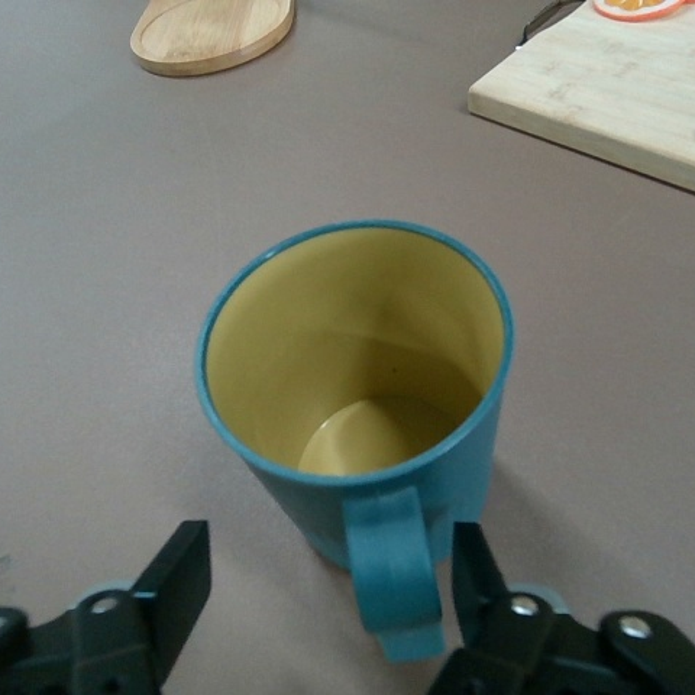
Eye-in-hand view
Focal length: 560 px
(1) need to line up on the cup, how much each way
Solution: right by 0.3 in and up by 2.4 in
(2) Would the hand remain short of the cup following a 1 in forward move along its axis? True or false?
Solution: true
